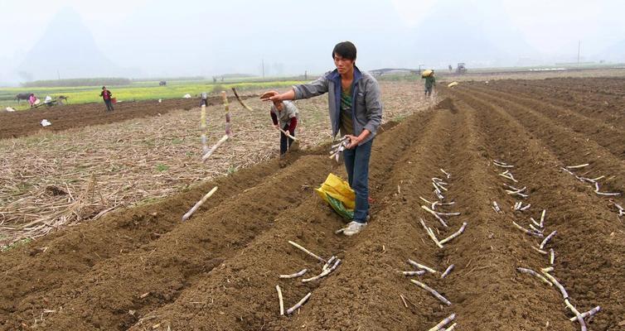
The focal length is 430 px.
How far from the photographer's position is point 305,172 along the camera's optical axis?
25.4 feet

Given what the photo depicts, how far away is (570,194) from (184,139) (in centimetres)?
994

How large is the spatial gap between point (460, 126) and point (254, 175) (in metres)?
7.34

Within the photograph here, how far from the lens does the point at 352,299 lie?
3648 mm

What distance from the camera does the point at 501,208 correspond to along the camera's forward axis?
578cm

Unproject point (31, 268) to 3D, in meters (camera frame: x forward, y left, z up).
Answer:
(4.28, 2.81, -1.03)

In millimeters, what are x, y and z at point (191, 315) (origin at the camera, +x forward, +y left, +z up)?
(3447, 969, -1209)

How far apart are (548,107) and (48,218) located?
51.2 ft

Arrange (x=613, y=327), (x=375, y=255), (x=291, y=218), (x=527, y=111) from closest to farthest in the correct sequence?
(x=613, y=327) → (x=375, y=255) → (x=291, y=218) → (x=527, y=111)

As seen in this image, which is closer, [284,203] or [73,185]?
[284,203]

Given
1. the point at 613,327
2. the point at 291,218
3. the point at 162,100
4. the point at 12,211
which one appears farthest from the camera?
the point at 162,100

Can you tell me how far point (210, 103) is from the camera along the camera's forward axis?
27188 mm

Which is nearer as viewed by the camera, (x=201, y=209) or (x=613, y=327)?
(x=613, y=327)

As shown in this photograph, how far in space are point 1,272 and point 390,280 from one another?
3.80m

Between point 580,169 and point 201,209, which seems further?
point 580,169

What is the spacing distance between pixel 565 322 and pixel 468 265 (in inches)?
41.4

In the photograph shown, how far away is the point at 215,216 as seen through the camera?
17.9 ft

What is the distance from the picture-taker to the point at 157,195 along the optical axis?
7.21 metres

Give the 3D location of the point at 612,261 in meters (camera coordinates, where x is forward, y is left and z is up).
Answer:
(4.13, -2.89, -0.92)

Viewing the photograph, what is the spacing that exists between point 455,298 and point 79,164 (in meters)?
8.82

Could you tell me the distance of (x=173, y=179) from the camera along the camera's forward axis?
321 inches

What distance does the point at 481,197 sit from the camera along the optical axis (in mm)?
5949

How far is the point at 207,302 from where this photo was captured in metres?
3.62
